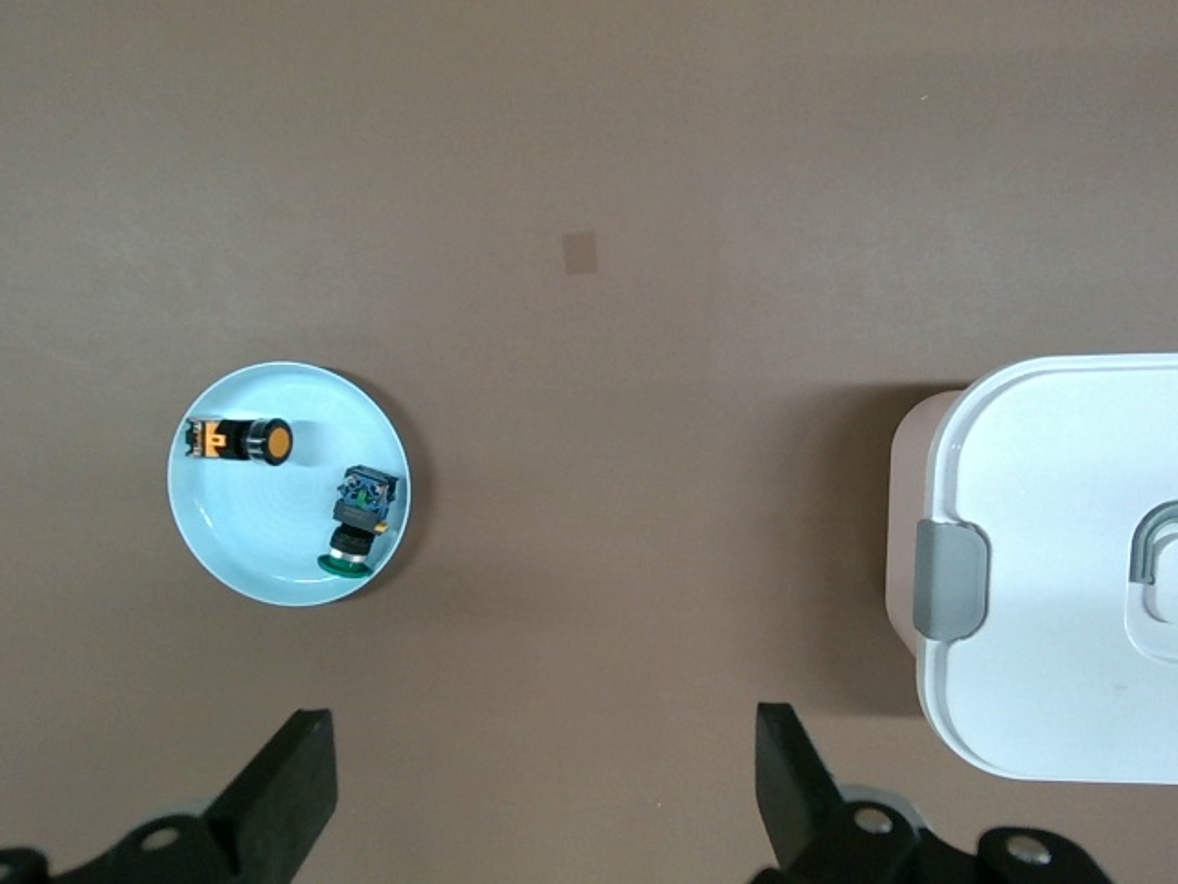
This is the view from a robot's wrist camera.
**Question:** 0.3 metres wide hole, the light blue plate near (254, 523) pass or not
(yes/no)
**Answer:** Yes.

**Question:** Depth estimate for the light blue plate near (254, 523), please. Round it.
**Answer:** Roughly 56 centimetres.

